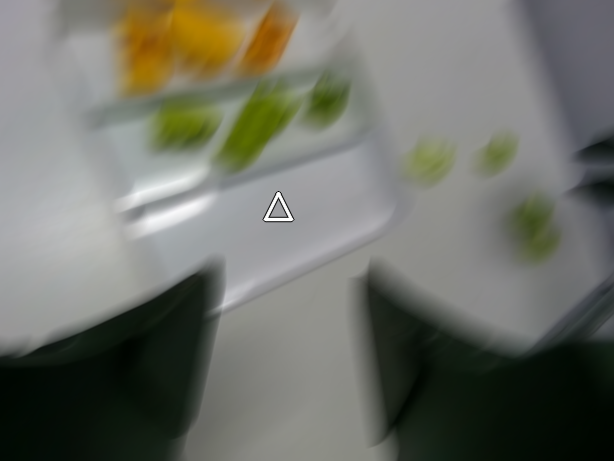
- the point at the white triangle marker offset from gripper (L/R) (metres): left by 0.017
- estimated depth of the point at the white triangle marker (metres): 0.372
